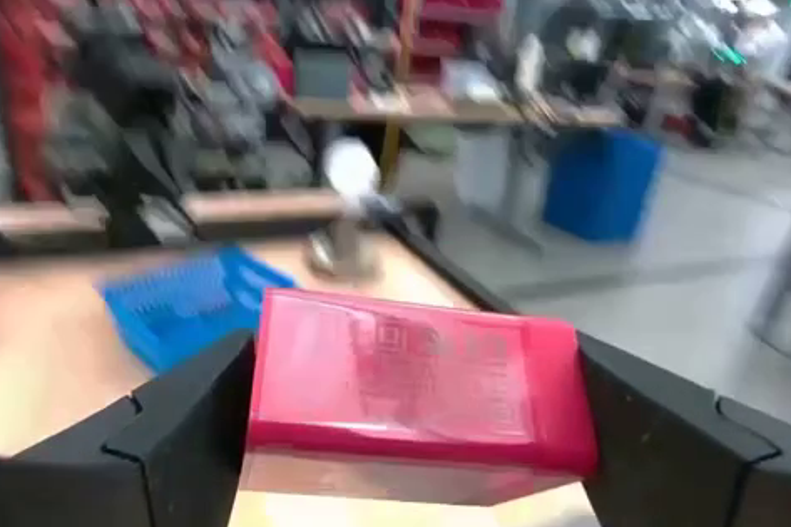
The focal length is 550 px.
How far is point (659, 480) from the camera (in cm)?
7.1
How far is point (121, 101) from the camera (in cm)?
47.3
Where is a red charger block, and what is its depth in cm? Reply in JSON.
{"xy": [418, 405], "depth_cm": 8.5}
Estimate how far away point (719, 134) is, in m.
4.324
